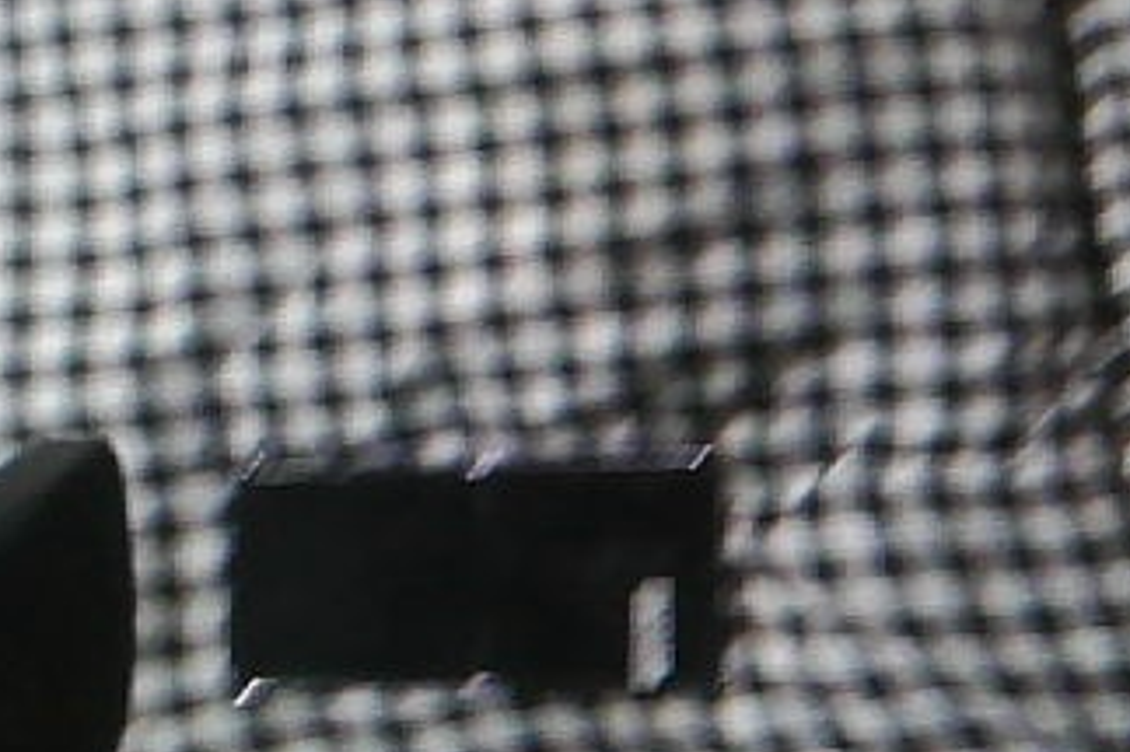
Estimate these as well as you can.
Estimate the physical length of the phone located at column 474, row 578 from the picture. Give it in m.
0.164 metres

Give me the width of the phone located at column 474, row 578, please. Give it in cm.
6.5 centimetres

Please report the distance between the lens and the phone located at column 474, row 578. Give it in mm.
565 millimetres

